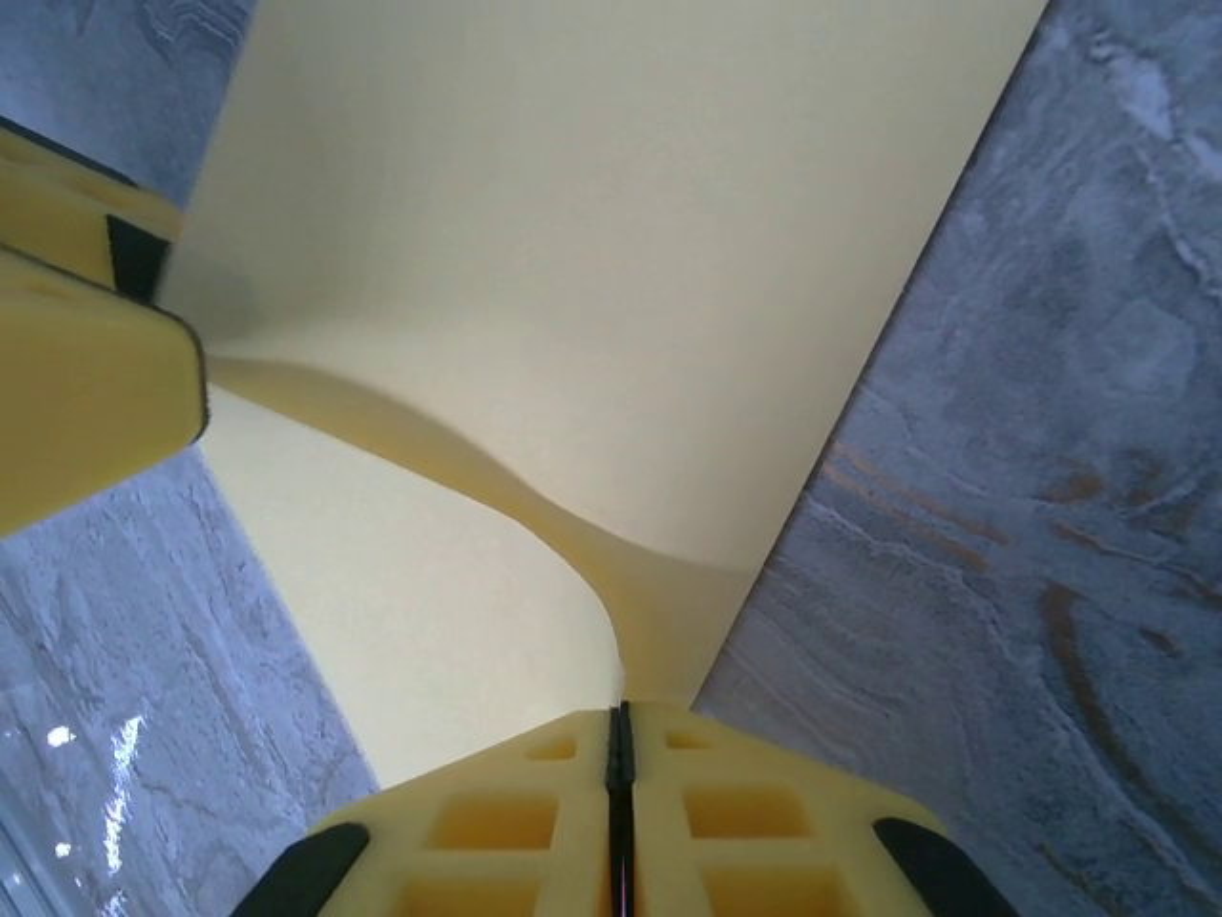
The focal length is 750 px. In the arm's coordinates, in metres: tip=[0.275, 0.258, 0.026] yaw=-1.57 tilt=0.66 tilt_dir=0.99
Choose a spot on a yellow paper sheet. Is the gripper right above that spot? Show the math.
Yellow paper sheet: at (569, 256)
Spot straight below the gripper: (671, 704)
Offset right in the image ≈ -0.013 m
Offset up in the image ≈ 0.062 m
Image right, in the arm's axes = (cos(yaw), sin(yaw)) = (cos(-1.57), sin(-1.57)) = (0.001, -1.000)
Image up, in the arm's axes = (-sin(yaw), cos(yaw)) = (1.000, 0.001)
Move = offset right · image right + offset up · image up = -0.013 · (0.001, -1.000) + 0.062 · (1.000, 0.001) = (0.062, 0.013) m
Target = tip + move = (0.275, 0.258) + (0.062, 0.013) = (0.337, 0.271) m
Distance to move = √(0.062² + 0.013²) = 0.063 m
Lined up (within 0.02 m)? 0.063 ≥ 0.02, so no
